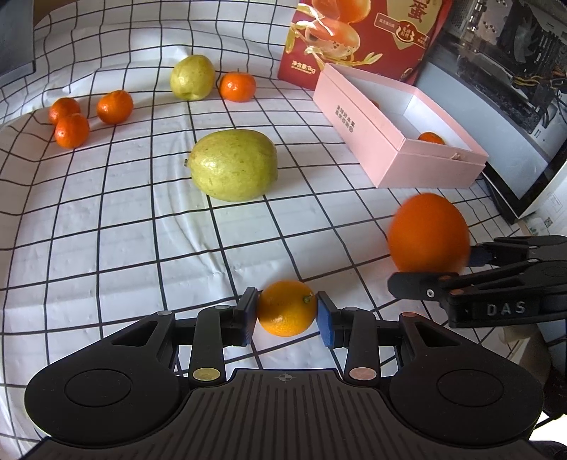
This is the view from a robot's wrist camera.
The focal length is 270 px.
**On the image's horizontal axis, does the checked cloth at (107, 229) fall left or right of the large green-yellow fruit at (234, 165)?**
left

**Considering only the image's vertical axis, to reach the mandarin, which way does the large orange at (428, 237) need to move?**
up

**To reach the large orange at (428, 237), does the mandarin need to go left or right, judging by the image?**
right

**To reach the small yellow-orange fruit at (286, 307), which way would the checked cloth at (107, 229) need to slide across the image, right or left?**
right

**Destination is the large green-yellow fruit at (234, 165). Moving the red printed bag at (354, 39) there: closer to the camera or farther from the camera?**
closer

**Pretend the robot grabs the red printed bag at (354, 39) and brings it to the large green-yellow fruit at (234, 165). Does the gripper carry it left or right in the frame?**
left

